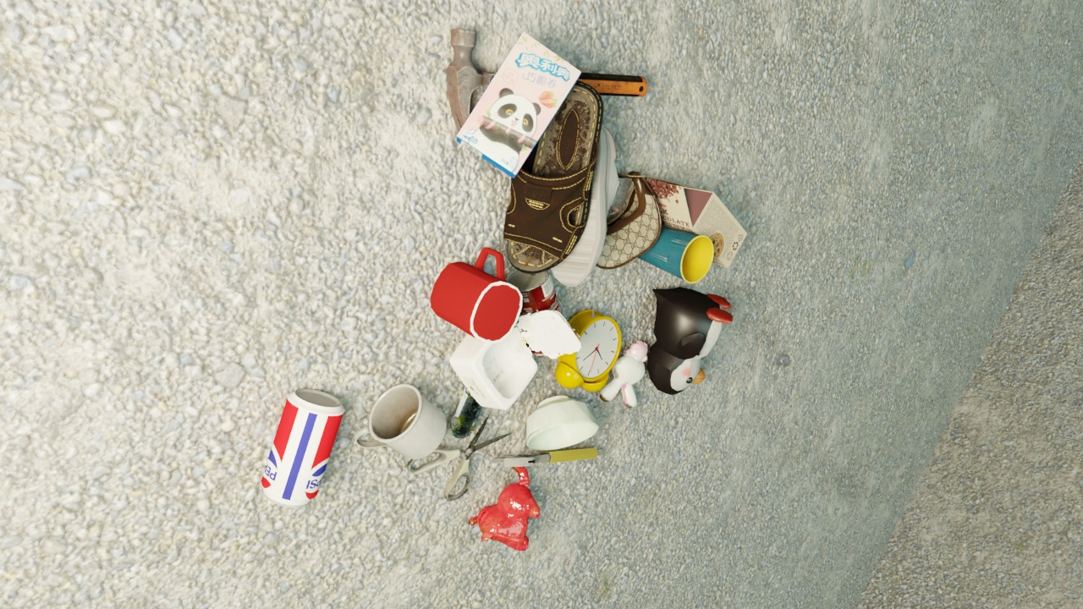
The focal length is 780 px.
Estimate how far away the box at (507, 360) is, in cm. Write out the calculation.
Opposite edges: (466, 390), (559, 312)
True span across the line of sight ≈ 17.2 cm
Apparent span = √((559 − 466)² + (390 − 312)²) = 121 px
Depth = focal length × true span / apparent span = 780 × 17.2 / 121 = 110.9 cm
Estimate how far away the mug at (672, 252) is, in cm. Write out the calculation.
Opposite edges: (658, 239), (710, 266)
True span across the line of sight ≈ 9.6 cm
Apparent span = √((710 − 658)² + (266 − 239)²) = 59 px
Depth = focal length × true span / apparent span = 780 × 9.6 / 59 = 126.9 cm
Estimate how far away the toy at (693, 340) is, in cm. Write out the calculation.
Opposite edges: (677, 287), (677, 393)
True span across the line of sight ≈ 18.7 cm
Apparent span = 393 − 287 = 106 px
Depth = focal length × true span / apparent span = 780 × 18.7 / 106 = 137.6 cm
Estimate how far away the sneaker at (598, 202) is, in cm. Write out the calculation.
Opposite edges: (612, 134), (560, 283)
True span across the line of sight ≈ 22.5 cm
Apparent span = √((612 − 560)² + (283 − 134)²) = 158 px
Depth = focal length × true span / apparent span = 780 × 22.5 / 158 = 111.1 cm
